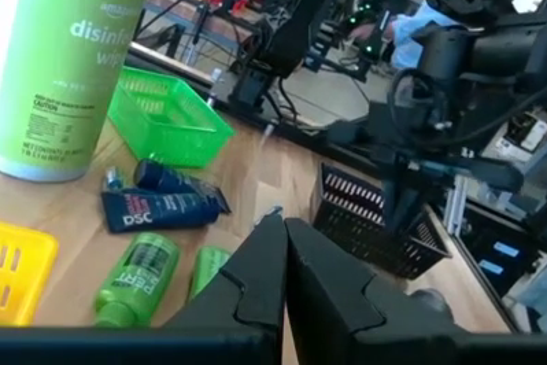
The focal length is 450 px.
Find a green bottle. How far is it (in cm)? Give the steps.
Pixel: (136, 284)
Edge pixels: (111, 271), (160, 296)
Size in the image = sqrt((160 - 111)^2 + (296 - 271)^2) = 55 px
True size: about 3.7 cm
Depth = focal length * true size / size in the image = 450 * 3.7 / 55 = 30.3 cm
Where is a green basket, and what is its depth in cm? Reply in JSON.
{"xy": [176, 133], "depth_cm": 48.7}
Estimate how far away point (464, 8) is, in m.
0.398
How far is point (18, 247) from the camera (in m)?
0.248
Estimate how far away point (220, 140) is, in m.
0.521
